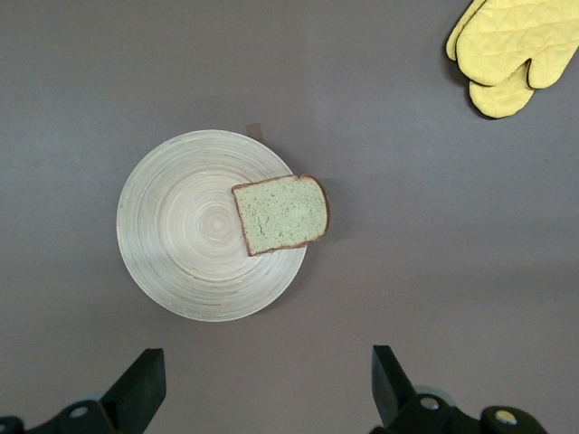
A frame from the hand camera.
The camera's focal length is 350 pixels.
nearer jaws the bread vs the plate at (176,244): the bread
